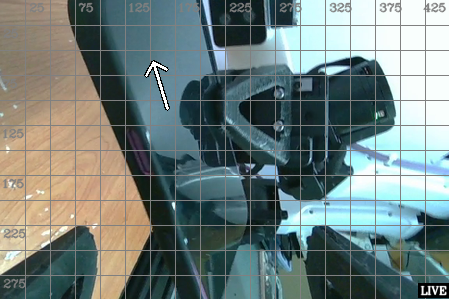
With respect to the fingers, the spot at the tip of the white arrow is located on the left.
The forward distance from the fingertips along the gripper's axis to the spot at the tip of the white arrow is twenty-six millimetres.
